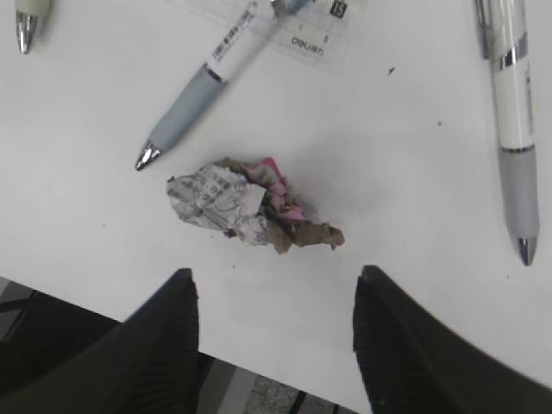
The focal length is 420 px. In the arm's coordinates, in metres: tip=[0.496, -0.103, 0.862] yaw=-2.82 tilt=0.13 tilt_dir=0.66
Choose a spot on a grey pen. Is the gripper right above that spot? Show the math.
Grey pen: pixel (28, 12)
Spot straight below the gripper: (291, 173)
Error right in the picture ≈ -0.102 m
Error up in the picture ≈ 0.064 m
Picture right, in the arm's axes = (cos(yaw), sin(yaw)) = (cos(-2.82), sin(-2.82)) = (-0.949, -0.316)
Picture up, in the arm's axes = (-sin(yaw), cos(yaw)) = (0.316, -0.949)
Move = error right × picture right + error up × picture up = -0.102 × (-0.949, -0.316) + 0.064 × (0.316, -0.949) = (0.117, -0.029) m
Goal = tip + move = (0.496, -0.103) + (0.117, -0.029) = (0.613, -0.132) m
Length of the move = √(0.117² + (-0.029)²) = 0.121 m
Lined up (within 0.02 m)? 0.121 ≥ 0.02, so no
